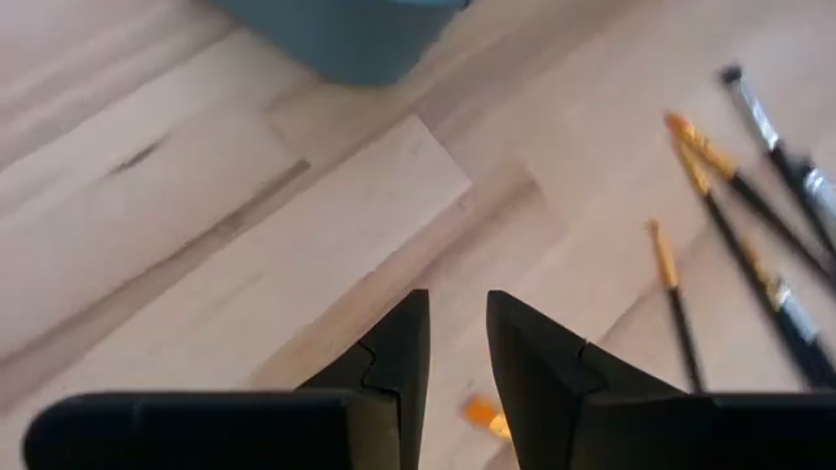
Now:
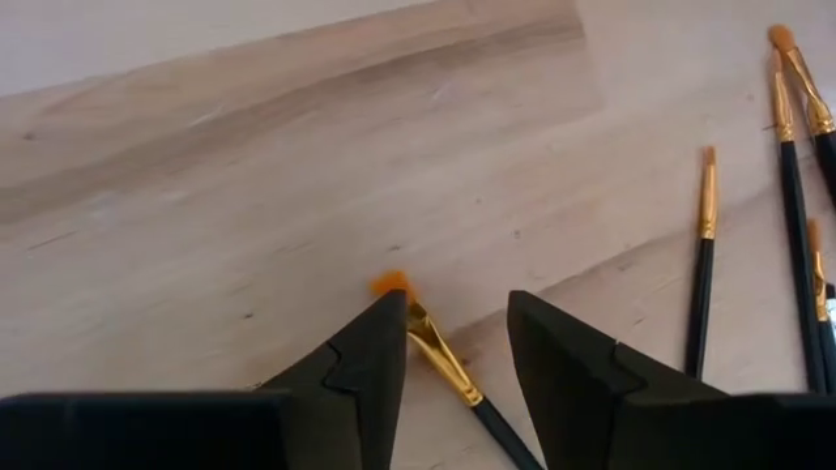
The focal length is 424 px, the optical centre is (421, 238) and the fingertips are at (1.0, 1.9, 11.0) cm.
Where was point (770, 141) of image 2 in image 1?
[694, 196]
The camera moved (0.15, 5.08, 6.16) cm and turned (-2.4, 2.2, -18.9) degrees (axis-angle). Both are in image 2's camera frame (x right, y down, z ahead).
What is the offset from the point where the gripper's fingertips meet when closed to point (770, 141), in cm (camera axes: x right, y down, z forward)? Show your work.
In image 1: (694, 196)
Lens distortion: small
With the camera's turn undone = (694, 196) rotated by (2.4, -2.2, 18.9) degrees = (674, 266)
Disparity in y = 266 - 141 = 125 px
Pixels from centre = 266 - 238 = 28 px
Depth = (focal length * move down - pixels from centre * move ahead) / disparity = (424 * 5.08 - 28 * 6.16) / 125 = (2153.92 - 172.48) / 125 = 1981.44 / 125 = 15.9 cm
Right of the camera: about 13.3 cm
Down from the camera: about -3.7 cm
From the fingertips = (right, down, depth) - fingertips = (13.3, -3.7, 15.9) - (1.0, 1.9, 11.0) = (12.3, -5.6, 4.9) cm
Is that point where the fingertips would close? no
